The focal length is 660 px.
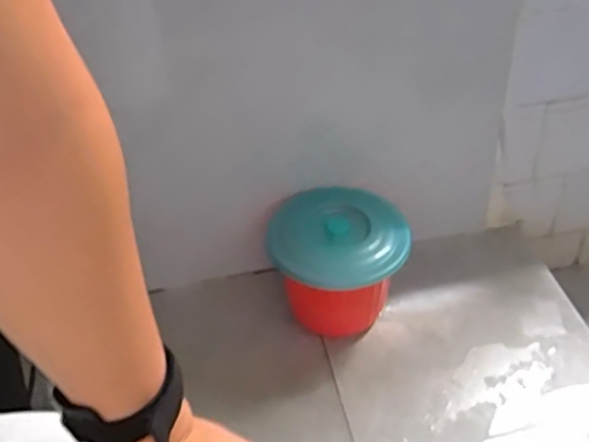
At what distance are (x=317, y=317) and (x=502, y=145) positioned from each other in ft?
1.348

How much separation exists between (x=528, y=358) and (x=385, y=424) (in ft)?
0.807

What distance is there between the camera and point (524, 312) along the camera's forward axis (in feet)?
3.368

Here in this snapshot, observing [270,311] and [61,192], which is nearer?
[61,192]

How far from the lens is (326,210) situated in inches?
38.90

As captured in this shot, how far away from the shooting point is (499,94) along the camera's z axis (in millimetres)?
1038

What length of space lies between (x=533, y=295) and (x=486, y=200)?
0.603 feet

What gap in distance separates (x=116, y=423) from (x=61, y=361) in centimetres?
4.6

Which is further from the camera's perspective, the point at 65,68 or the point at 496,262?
the point at 496,262

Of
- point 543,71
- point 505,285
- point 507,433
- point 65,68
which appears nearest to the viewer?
point 65,68

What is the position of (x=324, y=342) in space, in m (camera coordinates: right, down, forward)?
(0.046, 0.185, 1.012)

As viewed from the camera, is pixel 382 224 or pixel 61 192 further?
pixel 382 224

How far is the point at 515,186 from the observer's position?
113.0cm

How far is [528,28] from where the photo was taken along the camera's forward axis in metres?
0.957

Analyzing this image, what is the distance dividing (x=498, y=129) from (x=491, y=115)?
0.026m

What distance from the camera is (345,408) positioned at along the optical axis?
91.4 centimetres

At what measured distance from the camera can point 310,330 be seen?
1.008 meters

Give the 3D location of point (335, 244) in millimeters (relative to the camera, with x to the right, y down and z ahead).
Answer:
(59, 34, 948)

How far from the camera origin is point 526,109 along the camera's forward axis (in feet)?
3.341

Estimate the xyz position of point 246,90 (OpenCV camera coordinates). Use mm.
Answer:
(-82, -225, 1148)

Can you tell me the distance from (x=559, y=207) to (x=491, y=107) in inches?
9.55

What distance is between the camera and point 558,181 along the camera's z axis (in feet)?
3.528

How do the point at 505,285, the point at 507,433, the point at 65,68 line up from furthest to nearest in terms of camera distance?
the point at 505,285, the point at 507,433, the point at 65,68
